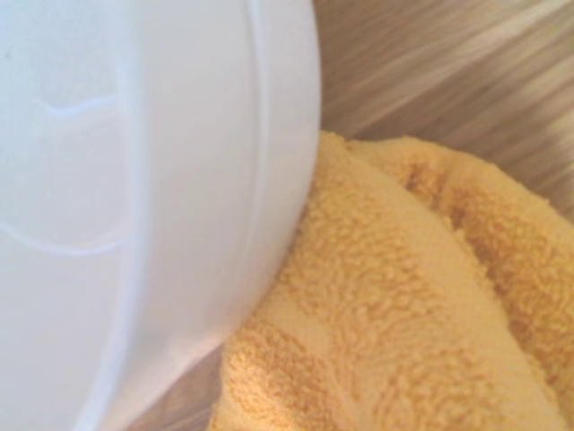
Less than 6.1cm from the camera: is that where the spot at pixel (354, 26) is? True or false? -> False.
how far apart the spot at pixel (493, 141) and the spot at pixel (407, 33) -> 3.4cm.
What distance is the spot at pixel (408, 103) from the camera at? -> 13.9cm.
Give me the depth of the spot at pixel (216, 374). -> 18.1cm.
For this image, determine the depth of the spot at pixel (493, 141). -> 13.4cm.
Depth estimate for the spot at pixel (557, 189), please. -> 13.1cm.
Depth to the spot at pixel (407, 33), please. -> 13.5cm.
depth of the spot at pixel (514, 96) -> 13.0cm.
